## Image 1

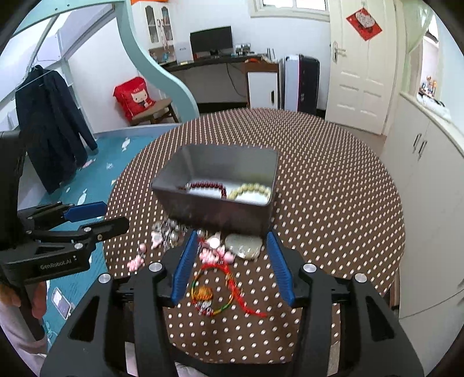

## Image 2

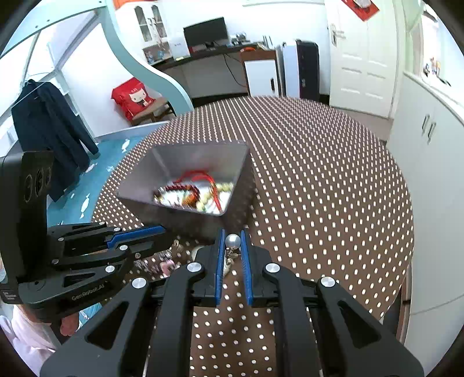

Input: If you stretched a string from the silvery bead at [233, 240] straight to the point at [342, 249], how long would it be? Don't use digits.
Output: thirteen centimetres
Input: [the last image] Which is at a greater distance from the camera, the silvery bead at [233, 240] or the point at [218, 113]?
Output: the point at [218, 113]
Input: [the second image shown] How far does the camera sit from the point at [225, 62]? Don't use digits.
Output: one hundred seventy-nine centimetres
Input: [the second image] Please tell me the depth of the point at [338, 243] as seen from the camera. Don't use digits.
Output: sixteen centimetres
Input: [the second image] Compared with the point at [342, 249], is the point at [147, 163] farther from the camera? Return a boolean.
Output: true
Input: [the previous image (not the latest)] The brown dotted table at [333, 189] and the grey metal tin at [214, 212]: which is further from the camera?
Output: the brown dotted table
